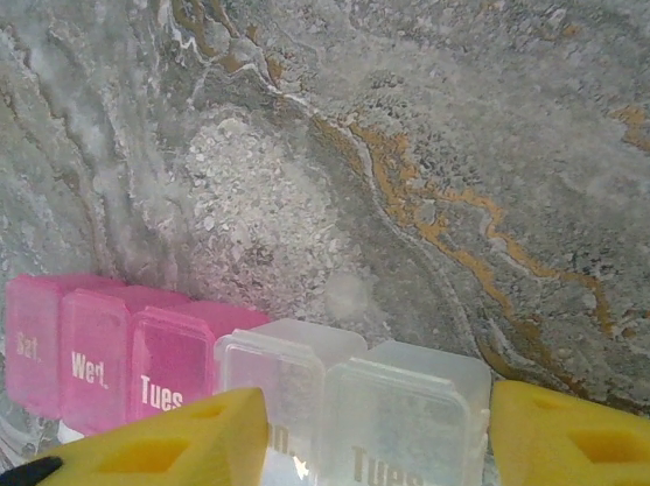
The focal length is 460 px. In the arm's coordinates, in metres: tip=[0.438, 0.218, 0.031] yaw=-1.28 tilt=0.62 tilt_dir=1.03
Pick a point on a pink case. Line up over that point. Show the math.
Pink case: pixel (34, 296)
Where the gripper would land: (379, 405)
Offset right in the image ≈ -0.105 m
Offset up in the image ≈ 0.019 m
Image right, in the arm's axes = (cos(yaw), sin(yaw)) = (cos(-1.28), sin(-1.28)) = (0.287, -0.958)
Image up, in the arm's axes = (-sin(yaw), cos(yaw)) = (0.958, 0.287)
Move = offset right × image right + offset up × image up = -0.105 × (0.287, -0.958) + 0.019 × (0.958, 0.287) = (-0.012, 0.106) m
Goal = tip + move = (0.438, 0.218) + (-0.012, 0.106) = (0.426, 0.324) m
Distance to move = √((-0.012)² + 0.106²) = 0.107 m
Lined up to begin with (within 0.02 m)? 0.107 ≥ 0.02, so no
